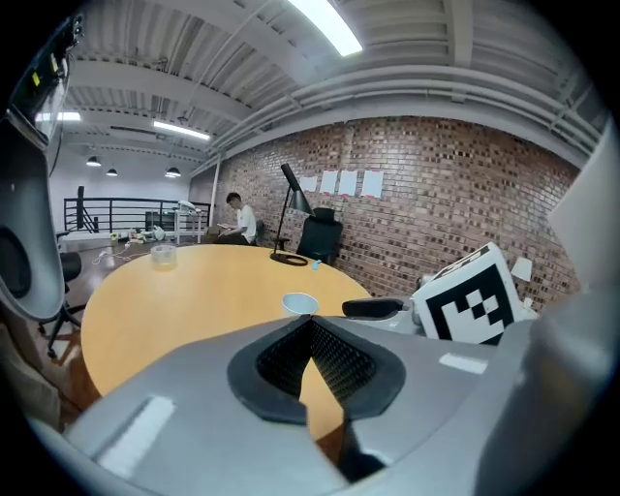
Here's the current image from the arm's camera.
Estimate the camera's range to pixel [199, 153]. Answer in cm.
415.2 centimeters
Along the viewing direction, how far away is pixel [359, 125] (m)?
1.519 meters
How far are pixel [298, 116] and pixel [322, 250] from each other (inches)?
96.0 inches
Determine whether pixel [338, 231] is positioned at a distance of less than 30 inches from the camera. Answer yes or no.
No
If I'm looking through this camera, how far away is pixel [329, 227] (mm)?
1670 millimeters
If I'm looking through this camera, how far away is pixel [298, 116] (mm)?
2105 millimeters
